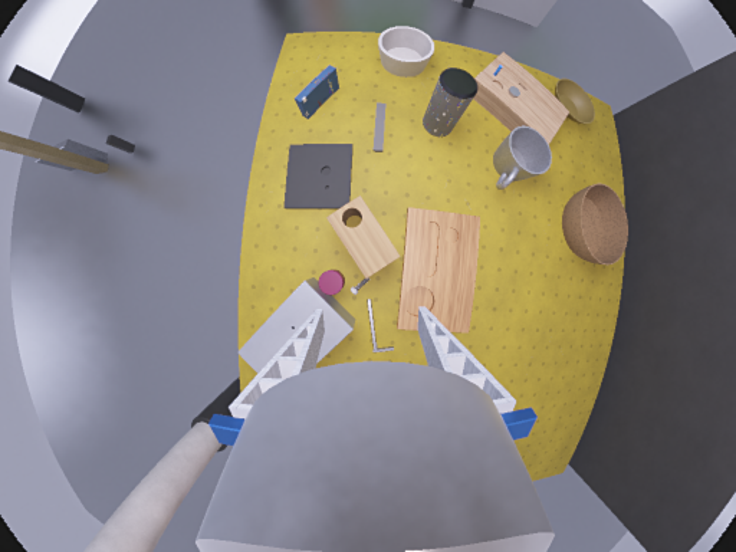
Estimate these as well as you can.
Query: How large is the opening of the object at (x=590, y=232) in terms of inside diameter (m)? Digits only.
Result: 0.143
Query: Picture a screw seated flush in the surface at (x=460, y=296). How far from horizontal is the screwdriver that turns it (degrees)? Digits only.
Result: 90
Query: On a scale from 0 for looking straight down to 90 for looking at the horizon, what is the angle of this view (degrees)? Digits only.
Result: 4
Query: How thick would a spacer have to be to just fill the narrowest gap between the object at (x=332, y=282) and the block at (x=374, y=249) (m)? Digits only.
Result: 0.030
